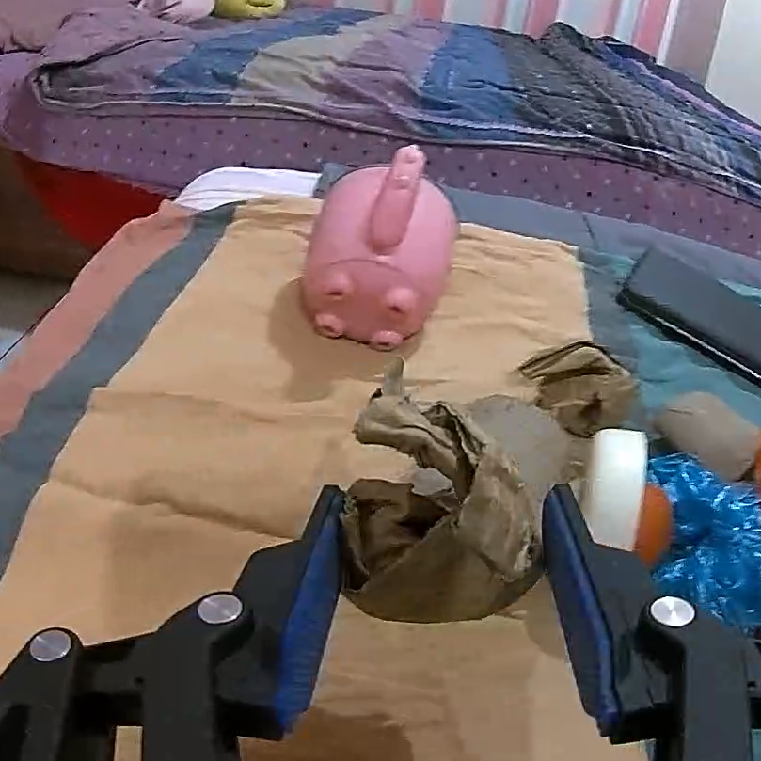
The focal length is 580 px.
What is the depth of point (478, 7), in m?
2.354
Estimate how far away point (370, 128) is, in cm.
82.5
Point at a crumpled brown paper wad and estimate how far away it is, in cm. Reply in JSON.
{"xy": [440, 514], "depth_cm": 10.3}
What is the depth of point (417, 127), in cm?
82.3
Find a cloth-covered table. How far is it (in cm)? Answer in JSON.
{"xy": [144, 495], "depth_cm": 18.8}
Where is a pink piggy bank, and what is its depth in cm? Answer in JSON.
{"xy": [384, 262], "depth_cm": 26.0}
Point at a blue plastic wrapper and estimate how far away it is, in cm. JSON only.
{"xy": [718, 551], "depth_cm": 18.4}
